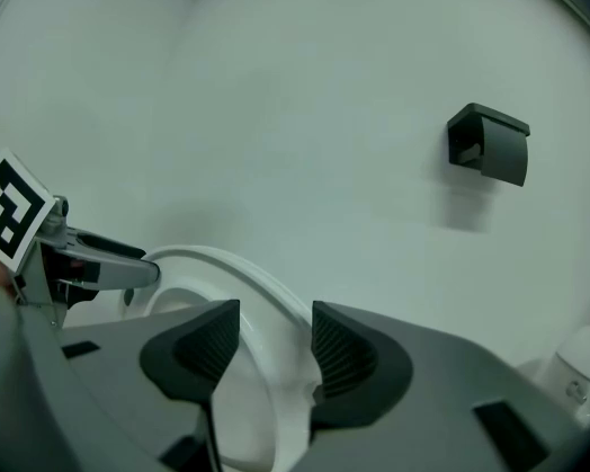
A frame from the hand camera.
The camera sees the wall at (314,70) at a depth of 32.3 cm.
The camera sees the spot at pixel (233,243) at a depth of 47.9 cm.
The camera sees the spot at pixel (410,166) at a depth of 31.7 cm.
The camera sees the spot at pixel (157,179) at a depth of 52.9 cm.
